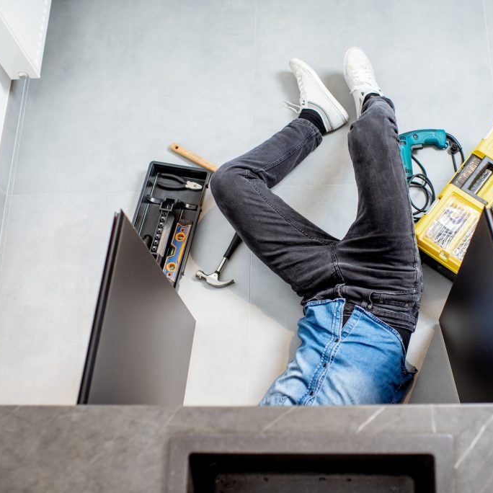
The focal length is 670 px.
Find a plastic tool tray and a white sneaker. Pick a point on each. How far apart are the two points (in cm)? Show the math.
Plastic tool tray: at (170, 214), depth ≈ 217.1 cm
White sneaker: at (316, 96), depth ≈ 222.7 cm
Difference across the image ≈ 61.4 cm
Depth difference = 222.7 − 217.1 = 5.6 cm
Distance = √(difference across the image² + depth difference²) = √(61.4² + 5.6²) = 61.7 cm
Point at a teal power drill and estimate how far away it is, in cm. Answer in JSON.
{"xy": [419, 143], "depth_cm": 219.0}
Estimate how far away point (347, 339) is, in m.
1.82
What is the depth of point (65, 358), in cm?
210.4
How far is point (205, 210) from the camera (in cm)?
222.7
